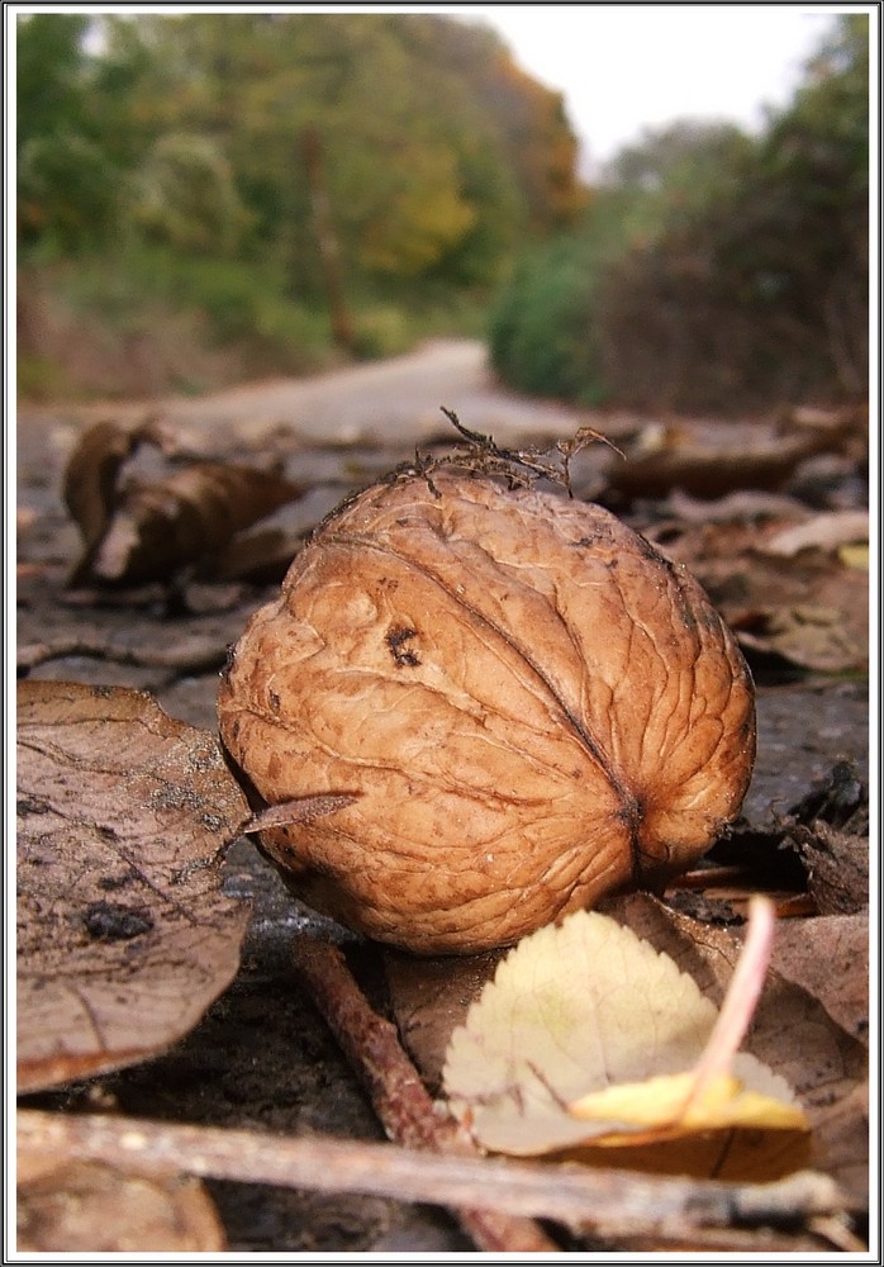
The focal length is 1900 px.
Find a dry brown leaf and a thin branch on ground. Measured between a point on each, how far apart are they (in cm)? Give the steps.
Dry brown leaf: pixel (117, 879), depth ≈ 13.2 cm
Thin branch on ground: pixel (455, 1178), depth ≈ 10.8 cm
Offset in the image plane ≈ 2.7 cm
Depth offset = 13.2 - 10.8 = 2.4 cm
Distance = √(offset in the image plane² + depth offset²) = √(2.7² + 2.4²) = 3.6 cm
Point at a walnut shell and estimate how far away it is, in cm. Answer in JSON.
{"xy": [485, 711], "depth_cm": 13.7}
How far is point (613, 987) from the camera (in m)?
0.124
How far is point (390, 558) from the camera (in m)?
0.142
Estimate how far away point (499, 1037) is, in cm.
12.3
